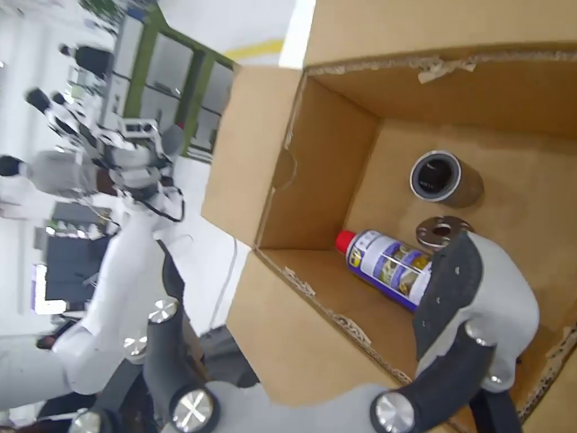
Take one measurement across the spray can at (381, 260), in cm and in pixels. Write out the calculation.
True size: about 6.2 cm
Edge pixels: (371, 284), (392, 238)
Apparent size = sqrt((392 - 371)^2 + (284 - 238)^2) = 51 px
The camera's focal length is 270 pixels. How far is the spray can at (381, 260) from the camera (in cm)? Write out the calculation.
Depth = focal length * true size / apparent size = 270 * 6.2 / 51 = 32.8 cm
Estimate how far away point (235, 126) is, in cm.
35.6
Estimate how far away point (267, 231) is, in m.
0.354
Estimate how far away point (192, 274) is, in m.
2.349
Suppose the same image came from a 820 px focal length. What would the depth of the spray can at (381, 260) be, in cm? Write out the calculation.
Depth = focal length * true size / apparent size = 820 * 6.2 / 51 = 99.7 cm
